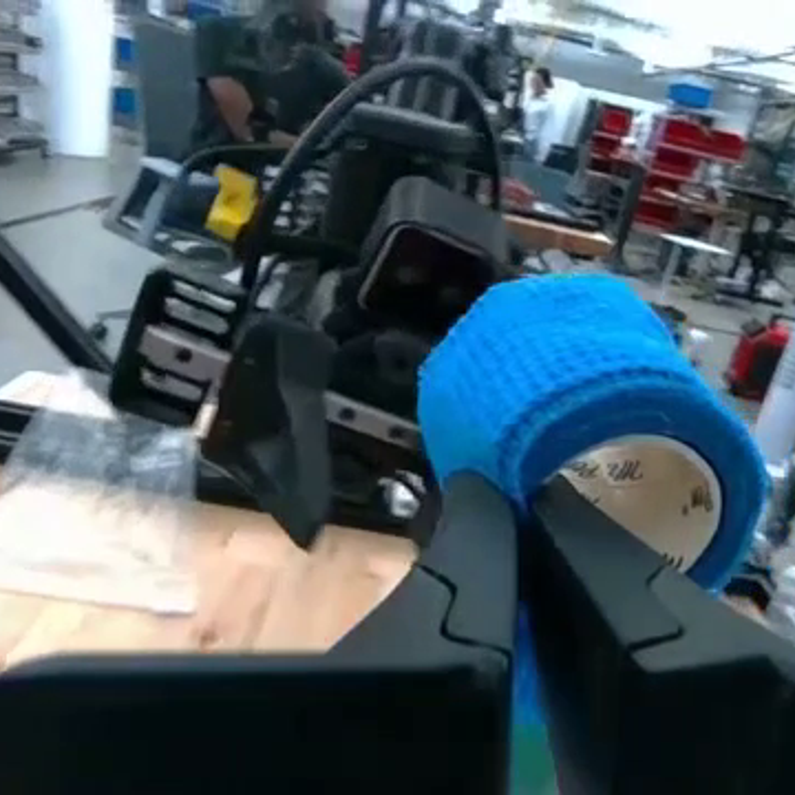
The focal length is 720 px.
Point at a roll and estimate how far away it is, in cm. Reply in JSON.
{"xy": [564, 389], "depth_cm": 9.9}
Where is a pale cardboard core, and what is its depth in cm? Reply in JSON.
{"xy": [641, 475], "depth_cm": 11.2}
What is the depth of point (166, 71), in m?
2.290
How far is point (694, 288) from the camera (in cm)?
498.6
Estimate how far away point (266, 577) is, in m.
0.528
